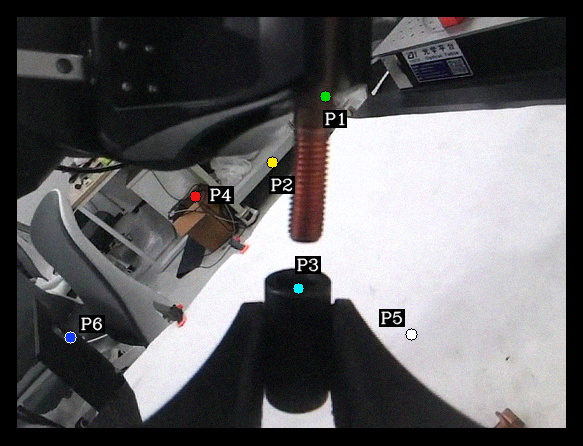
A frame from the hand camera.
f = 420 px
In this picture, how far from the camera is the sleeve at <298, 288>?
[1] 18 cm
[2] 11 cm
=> [2]
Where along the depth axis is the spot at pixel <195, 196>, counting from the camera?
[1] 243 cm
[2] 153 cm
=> [1]
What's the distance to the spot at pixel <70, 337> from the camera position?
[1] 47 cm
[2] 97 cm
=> [2]
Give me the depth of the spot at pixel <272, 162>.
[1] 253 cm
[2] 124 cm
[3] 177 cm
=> [1]
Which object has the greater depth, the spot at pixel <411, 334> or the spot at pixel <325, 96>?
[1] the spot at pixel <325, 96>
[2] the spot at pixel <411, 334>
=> [2]
